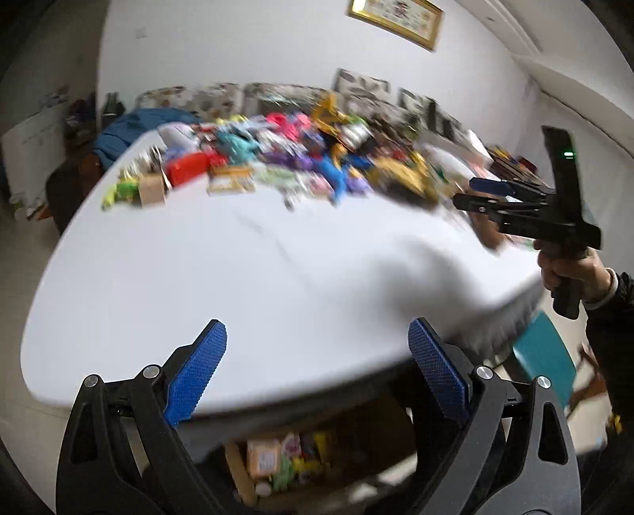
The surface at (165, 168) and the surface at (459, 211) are 54.9 cm apart.
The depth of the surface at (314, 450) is 54.4 cm.
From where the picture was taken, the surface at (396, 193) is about 43.2 cm away.
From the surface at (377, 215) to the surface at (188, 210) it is 26.7 cm.
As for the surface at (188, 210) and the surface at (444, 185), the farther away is the surface at (444, 185).
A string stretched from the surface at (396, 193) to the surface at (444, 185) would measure 10.5 cm.
